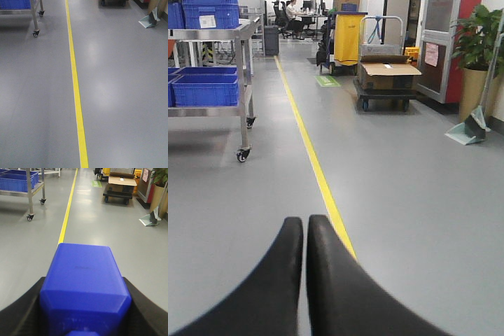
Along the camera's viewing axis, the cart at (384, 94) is 359 cm out.
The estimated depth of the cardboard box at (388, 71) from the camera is 361 cm.
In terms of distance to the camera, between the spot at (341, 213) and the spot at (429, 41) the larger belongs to the spot at (429, 41).
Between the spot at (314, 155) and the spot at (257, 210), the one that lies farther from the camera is the spot at (314, 155).
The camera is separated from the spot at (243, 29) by 211 cm.
